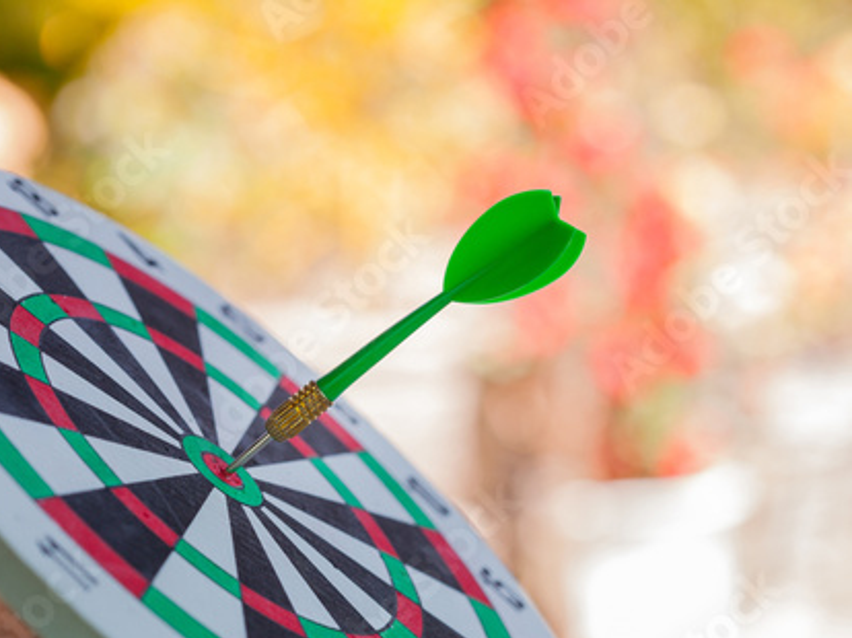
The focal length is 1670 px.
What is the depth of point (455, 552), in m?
0.574
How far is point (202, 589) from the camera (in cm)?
43.6
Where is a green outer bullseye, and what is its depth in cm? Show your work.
Position in the image: (200, 464)
Endpoints: (184, 439), (262, 503)
Apparent span = √((262 - 184)² + (503 - 439)²) = 101 px
Real span ≈ 3.0 cm
Distance = focal length × real span / apparent span = 1670 × 3.0 / 101 = 49.6 cm
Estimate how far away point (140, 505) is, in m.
0.444
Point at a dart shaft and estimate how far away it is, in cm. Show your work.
Position in the image: (379, 346)
Endpoints: (324, 392), (449, 295)
Apparent span = √((449 - 324)² + (392 - 295)²) = 158 px
Real span ≈ 4.5 cm
Distance = focal length × real span / apparent span = 1670 × 4.5 / 158 = 47.6 cm
